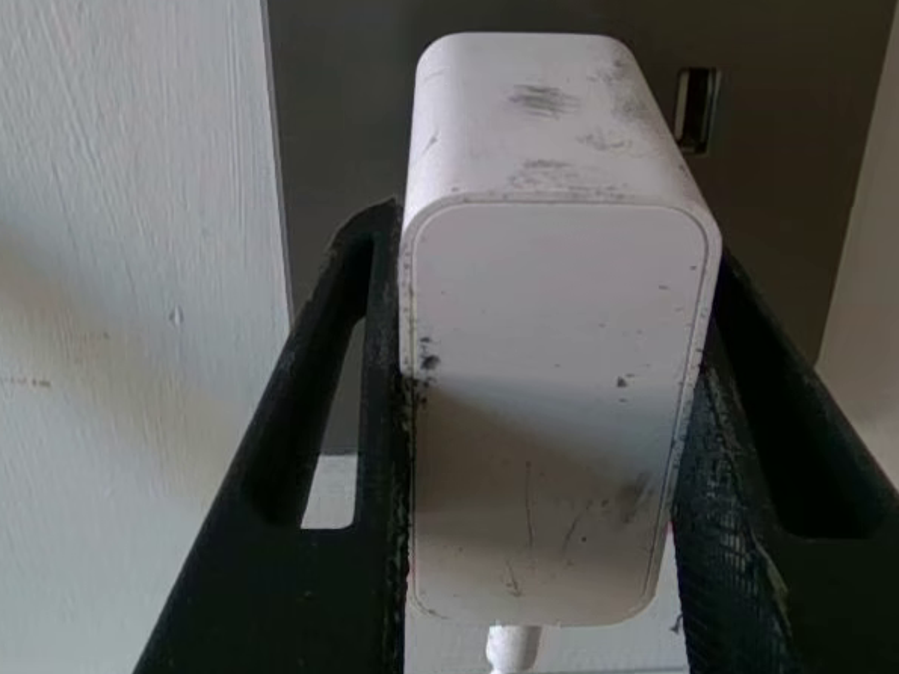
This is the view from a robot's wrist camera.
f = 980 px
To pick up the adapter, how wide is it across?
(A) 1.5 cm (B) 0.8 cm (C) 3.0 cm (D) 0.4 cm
C
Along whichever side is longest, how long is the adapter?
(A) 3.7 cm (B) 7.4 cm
B
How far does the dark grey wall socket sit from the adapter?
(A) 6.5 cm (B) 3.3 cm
A
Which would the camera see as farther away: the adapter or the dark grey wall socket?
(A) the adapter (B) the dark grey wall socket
B
